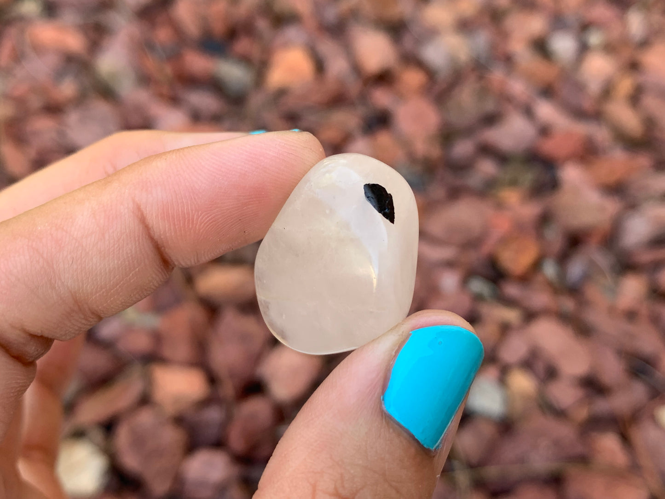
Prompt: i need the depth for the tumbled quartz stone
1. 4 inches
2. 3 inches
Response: 1

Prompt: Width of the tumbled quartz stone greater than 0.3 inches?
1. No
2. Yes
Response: 2

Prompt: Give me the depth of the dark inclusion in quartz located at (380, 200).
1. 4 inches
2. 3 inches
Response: 1

